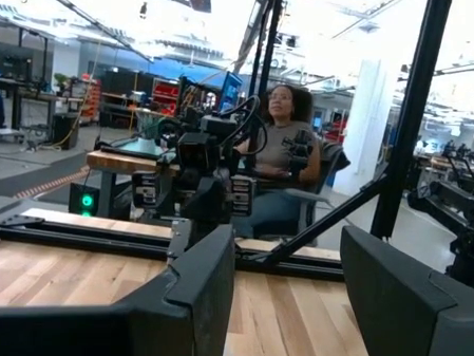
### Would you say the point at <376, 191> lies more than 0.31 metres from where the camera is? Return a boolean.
true

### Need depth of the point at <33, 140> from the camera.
5.12 metres

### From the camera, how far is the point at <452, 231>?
0.74 metres

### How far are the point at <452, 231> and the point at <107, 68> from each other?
5.48 metres

